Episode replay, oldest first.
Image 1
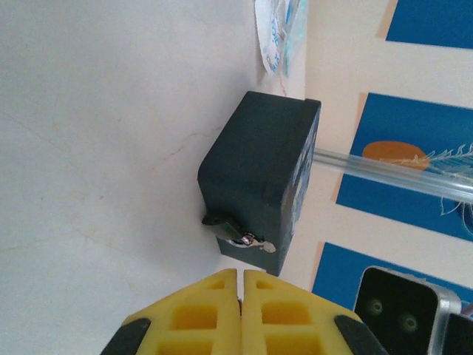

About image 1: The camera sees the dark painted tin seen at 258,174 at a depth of 23 cm.
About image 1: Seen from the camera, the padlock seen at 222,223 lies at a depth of 26 cm.
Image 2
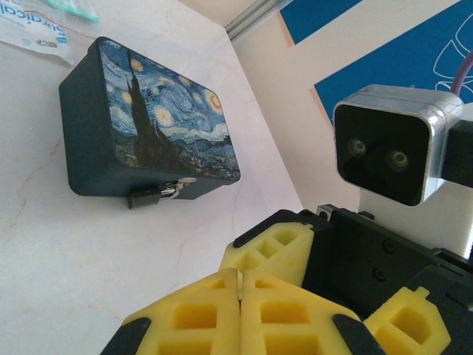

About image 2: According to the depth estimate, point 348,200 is 69 cm from the camera.
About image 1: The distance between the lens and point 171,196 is 21 cm.
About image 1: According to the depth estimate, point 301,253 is 76 cm from the camera.
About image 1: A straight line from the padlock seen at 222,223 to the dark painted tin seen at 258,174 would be 6 cm long.
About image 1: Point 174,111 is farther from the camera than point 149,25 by 4 cm.
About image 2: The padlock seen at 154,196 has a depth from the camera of 29 cm.
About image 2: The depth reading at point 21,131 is 24 cm.
